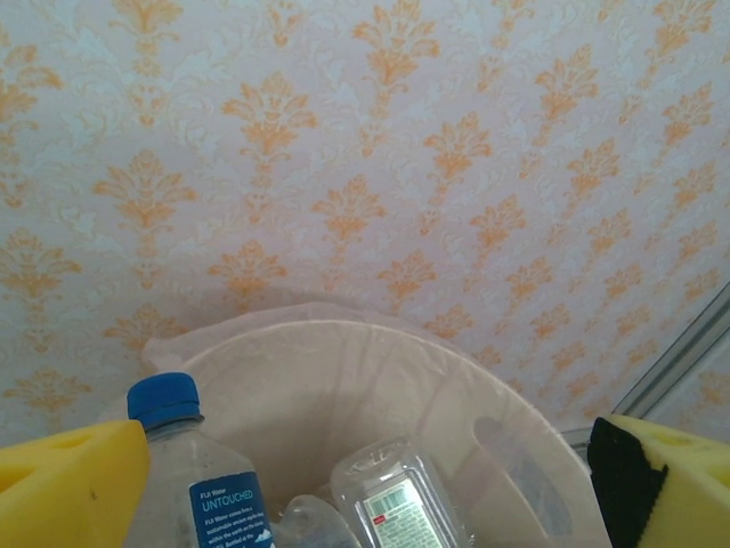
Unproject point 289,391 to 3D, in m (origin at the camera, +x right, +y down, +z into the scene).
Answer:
(-0.051, 0.083, 0.323)

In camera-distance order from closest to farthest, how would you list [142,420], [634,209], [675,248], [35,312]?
[142,420]
[35,312]
[634,209]
[675,248]

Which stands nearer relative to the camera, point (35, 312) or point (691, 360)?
point (35, 312)

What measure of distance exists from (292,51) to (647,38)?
266 millimetres

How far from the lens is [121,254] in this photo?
308 millimetres

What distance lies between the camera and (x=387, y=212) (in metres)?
0.356

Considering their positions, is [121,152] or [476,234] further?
[476,234]

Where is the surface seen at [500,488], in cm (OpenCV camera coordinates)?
(9.7, 14.7, 30.7)

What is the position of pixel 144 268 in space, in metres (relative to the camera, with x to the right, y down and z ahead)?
(-0.154, -0.004, 0.320)

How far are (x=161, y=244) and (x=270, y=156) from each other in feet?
0.326

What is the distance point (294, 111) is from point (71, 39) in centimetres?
12.2

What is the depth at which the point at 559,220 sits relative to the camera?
42.3 centimetres

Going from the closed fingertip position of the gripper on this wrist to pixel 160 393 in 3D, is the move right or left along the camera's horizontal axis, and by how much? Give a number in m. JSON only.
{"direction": "left", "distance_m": 0.089}

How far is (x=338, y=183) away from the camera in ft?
1.072

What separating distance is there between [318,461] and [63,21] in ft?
1.141

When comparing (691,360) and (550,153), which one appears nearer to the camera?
(550,153)

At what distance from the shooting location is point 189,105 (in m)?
0.264

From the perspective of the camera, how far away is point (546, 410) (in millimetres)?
661

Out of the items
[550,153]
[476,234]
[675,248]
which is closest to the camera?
[550,153]

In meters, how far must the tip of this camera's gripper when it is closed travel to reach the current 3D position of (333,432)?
0.288

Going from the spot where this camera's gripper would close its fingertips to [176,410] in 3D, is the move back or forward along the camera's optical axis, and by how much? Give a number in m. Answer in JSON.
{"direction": "forward", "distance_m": 0.102}

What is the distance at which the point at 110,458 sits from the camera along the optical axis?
3.28 inches

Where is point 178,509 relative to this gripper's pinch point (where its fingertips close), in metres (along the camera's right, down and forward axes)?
(-0.068, 0.052, 0.071)

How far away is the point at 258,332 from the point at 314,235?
10.0 centimetres

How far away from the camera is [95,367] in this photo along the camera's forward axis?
359 millimetres

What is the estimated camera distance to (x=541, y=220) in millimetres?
415
